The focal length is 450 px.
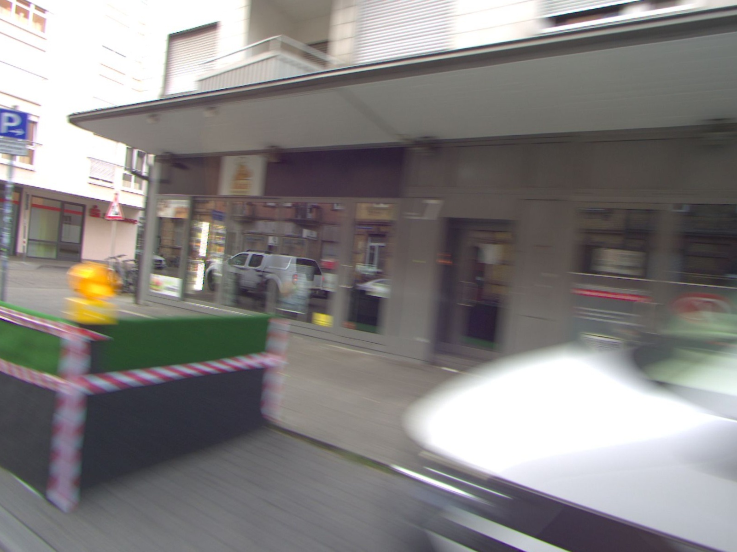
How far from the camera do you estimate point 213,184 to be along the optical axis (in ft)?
32.2

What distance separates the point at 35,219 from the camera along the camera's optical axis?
75.7ft

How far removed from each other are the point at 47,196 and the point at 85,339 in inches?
812

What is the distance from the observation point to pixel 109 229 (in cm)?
2566

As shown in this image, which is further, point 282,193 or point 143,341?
point 282,193

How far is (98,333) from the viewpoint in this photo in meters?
7.30

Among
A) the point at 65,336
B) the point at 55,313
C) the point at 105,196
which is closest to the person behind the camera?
the point at 65,336

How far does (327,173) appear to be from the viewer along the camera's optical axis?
26.6 ft

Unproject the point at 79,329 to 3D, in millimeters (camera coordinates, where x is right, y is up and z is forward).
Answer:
(-4681, -837, 7441)

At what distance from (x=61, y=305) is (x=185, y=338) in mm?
4161

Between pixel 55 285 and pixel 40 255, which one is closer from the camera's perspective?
pixel 55 285

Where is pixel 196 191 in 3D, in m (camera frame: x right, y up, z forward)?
(-3.79, 1.79, 10.12)

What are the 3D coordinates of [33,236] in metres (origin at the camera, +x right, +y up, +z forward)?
(-16.61, 1.89, 23.00)

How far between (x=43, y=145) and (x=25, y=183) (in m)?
1.86

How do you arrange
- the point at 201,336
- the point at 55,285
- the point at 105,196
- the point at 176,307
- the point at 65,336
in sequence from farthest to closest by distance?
1. the point at 105,196
2. the point at 55,285
3. the point at 176,307
4. the point at 201,336
5. the point at 65,336

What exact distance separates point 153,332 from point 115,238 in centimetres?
2123

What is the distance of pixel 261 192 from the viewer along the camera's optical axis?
29.6ft

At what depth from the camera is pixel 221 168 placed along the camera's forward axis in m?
9.78

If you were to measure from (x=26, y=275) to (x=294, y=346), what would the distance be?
45.4 feet

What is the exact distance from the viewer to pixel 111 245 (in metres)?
25.8

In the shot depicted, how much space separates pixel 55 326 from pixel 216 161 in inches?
171

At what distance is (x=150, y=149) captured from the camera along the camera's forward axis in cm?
1038

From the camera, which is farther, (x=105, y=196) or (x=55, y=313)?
(x=105, y=196)
